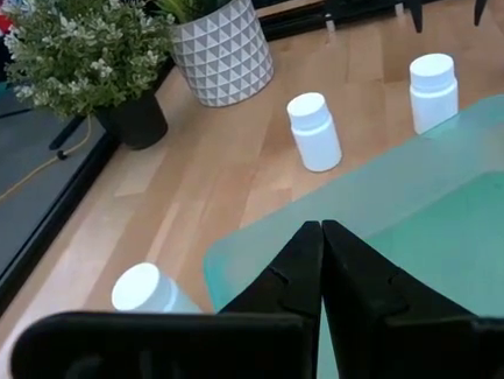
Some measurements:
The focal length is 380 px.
Prompt: To get to the white patterned pot at (220,46), must the green plant at (89,46) move right or left in the picture?
Response: right

Prompt: Is the bottle at (432,68) closer to the camera than the dark pot at (135,121)? Answer closer if so, farther if not.
Response: closer

Prompt: If the robot picked up the white patterned pot at (220,46) and carried it to the bottle at (432,68), would that object end up farther from the camera or closer to it than where it started?
Response: closer

Prompt: Starting from the dark pot at (135,121), which way in the image do you go to reach the white patterned pot at (220,46): up or down?
Response: up

